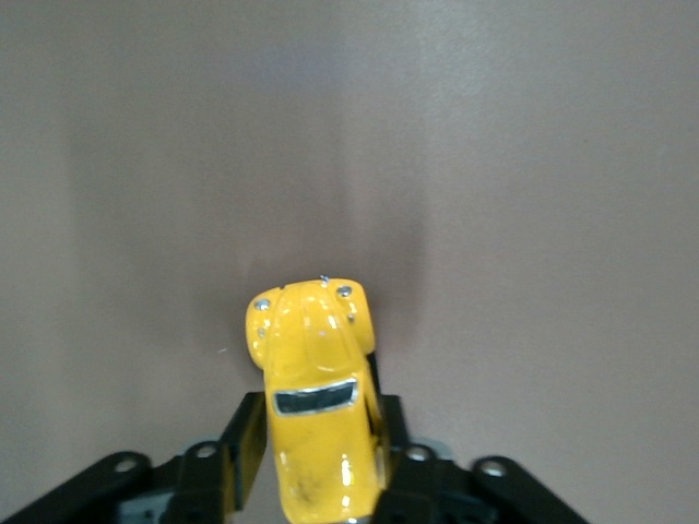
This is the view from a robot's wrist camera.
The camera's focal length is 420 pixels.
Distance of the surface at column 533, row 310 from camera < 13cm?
no

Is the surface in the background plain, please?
Yes, it is plain.

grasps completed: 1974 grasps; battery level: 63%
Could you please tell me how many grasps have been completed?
1974 grasps.

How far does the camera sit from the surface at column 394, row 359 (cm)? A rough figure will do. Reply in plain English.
The depth is 18cm.

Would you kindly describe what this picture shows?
A shiny yellow toy car is held between the black jaws of a gripper above a plain greyish surface.

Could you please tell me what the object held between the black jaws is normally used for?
Playing with, as a toy.

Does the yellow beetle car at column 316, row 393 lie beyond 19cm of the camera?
no

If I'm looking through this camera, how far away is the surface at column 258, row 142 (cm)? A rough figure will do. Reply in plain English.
About 17cm from the camera.

